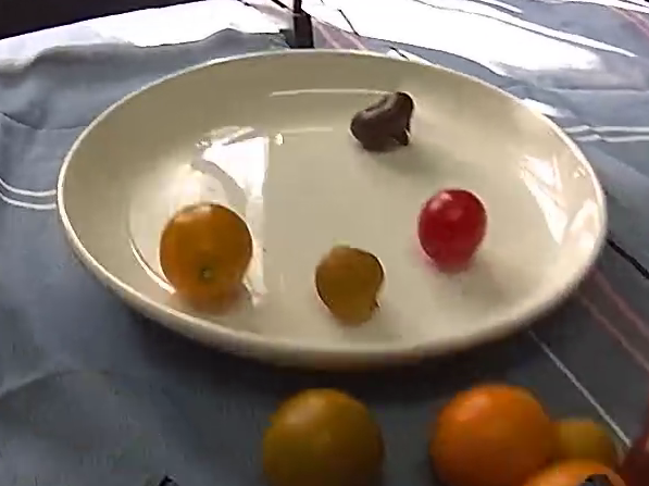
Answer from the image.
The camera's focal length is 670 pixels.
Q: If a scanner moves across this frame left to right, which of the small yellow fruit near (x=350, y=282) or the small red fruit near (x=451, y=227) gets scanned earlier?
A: the small yellow fruit
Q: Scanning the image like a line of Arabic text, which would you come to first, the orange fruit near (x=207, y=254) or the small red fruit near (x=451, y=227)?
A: the small red fruit
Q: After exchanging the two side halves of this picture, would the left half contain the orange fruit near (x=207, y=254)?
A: no
